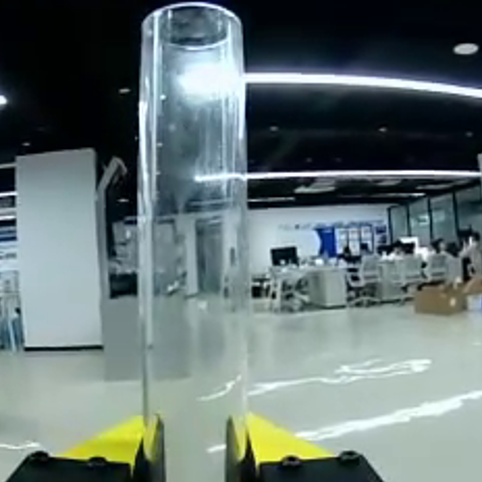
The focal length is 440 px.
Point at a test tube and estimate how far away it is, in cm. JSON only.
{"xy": [190, 106], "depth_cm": 8.9}
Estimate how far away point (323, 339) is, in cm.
452.3
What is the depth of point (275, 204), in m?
5.572
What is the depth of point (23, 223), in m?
4.830
